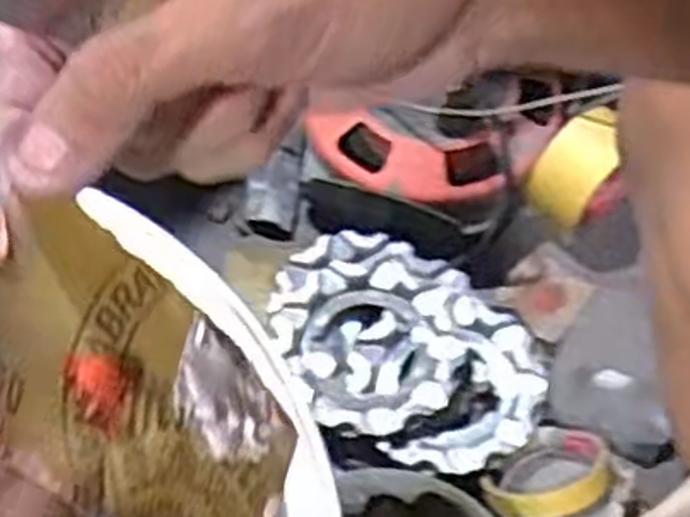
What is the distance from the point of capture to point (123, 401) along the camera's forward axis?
0.252 meters

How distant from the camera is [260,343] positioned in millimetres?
506

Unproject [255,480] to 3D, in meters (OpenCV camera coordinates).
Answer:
(-0.024, 0.060, 0.290)

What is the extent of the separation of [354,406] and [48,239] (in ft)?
1.776

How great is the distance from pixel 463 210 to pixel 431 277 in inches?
2.38

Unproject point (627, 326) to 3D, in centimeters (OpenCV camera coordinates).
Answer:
(21.7, 5.3, 86.1)

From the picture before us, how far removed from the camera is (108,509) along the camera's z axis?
0.787 feet

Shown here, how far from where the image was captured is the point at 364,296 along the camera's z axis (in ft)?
2.662

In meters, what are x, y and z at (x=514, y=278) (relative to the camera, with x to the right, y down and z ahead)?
(0.134, 0.016, 0.880)

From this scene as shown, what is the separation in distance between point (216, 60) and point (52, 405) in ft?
0.273

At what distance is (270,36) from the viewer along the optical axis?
0.775 ft

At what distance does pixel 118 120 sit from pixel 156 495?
89mm

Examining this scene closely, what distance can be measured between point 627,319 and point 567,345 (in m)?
0.049

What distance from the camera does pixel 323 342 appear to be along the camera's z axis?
80.3 centimetres

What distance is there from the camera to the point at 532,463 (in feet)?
2.487

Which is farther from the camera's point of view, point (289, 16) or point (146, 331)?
point (146, 331)

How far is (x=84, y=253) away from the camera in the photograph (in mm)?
255

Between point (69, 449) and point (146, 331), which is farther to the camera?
point (146, 331)

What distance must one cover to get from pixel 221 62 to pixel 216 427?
94mm

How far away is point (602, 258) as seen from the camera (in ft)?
2.866
